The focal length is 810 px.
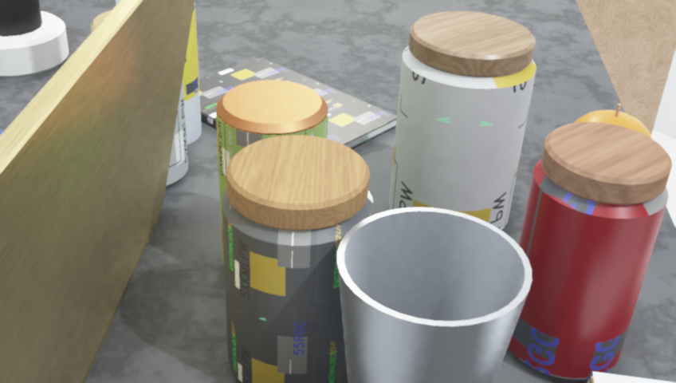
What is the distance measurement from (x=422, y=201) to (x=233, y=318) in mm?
182

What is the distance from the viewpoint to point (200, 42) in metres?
0.86

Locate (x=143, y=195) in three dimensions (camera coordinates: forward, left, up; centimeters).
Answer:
(48.4, 11.7, -0.2)

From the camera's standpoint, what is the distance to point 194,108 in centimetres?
66.5

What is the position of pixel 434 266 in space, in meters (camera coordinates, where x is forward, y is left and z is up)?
(0.409, -0.049, -0.038)

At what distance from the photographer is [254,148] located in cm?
41.3

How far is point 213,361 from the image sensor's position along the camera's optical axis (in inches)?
18.20

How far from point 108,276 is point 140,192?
0.06 metres

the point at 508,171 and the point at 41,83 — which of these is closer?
the point at 508,171

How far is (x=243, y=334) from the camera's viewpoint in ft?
1.38

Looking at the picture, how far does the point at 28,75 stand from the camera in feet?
2.53

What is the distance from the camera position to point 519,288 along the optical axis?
1.188 ft

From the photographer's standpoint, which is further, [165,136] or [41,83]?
[41,83]

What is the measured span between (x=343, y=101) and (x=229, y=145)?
28.4 cm

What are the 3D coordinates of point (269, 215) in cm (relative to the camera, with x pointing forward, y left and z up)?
(37.5, 3.2, -1.1)

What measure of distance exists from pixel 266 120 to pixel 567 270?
18.2cm

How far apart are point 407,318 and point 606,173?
0.14m

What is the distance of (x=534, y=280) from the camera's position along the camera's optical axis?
437mm

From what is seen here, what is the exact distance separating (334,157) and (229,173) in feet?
0.18

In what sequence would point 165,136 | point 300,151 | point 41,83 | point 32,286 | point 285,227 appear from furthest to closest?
point 41,83
point 165,136
point 300,151
point 285,227
point 32,286

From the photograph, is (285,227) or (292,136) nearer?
(285,227)

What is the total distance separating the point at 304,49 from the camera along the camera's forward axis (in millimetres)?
858

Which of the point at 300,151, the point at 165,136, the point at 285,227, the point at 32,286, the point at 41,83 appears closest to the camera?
the point at 32,286
